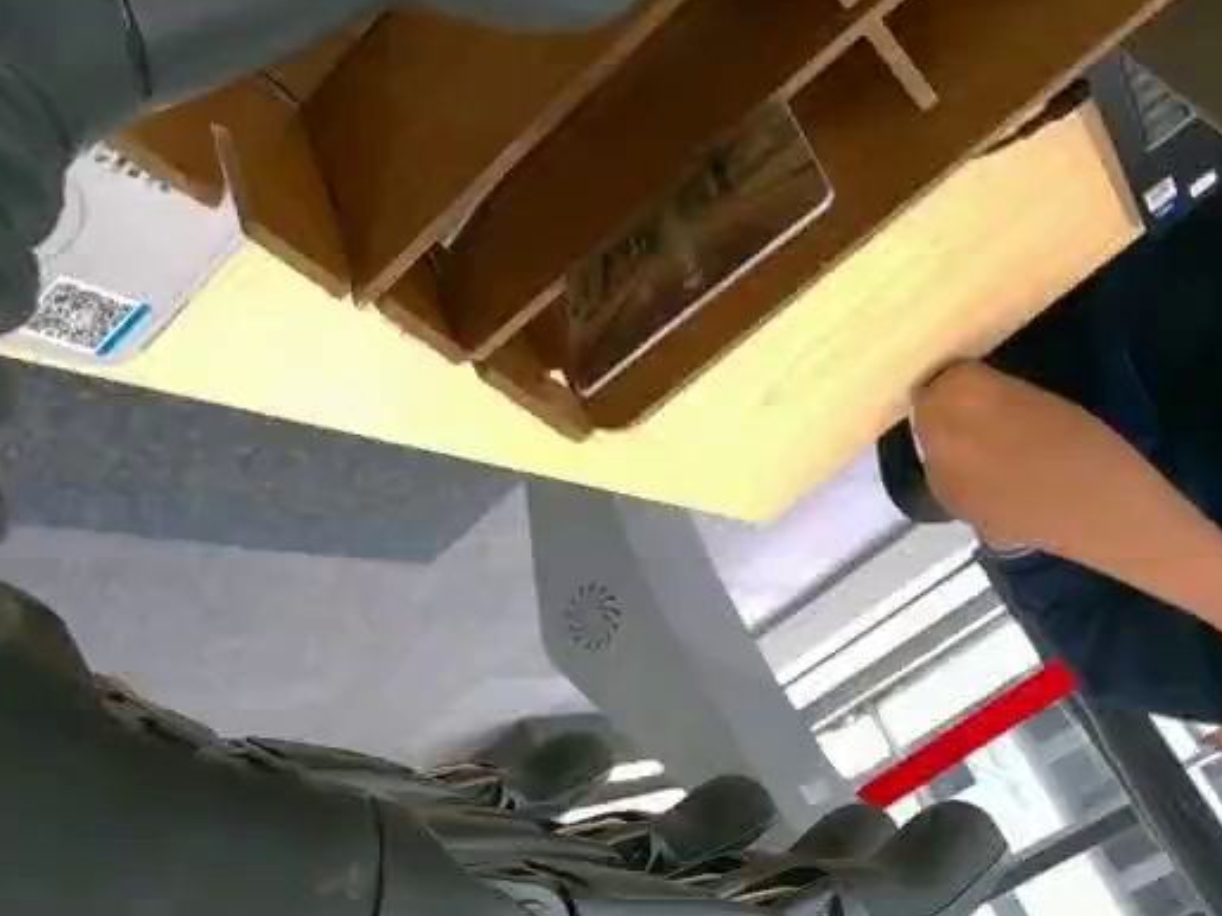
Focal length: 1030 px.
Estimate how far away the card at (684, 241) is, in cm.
19.1
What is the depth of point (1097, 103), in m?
0.445
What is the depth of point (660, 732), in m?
1.316
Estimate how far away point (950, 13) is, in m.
0.206
